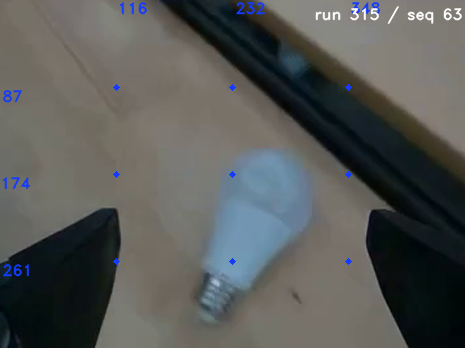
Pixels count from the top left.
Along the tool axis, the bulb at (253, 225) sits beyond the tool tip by 12.2 cm.
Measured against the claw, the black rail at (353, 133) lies right.
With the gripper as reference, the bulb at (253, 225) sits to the right.
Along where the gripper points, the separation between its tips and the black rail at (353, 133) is 18.9 cm.
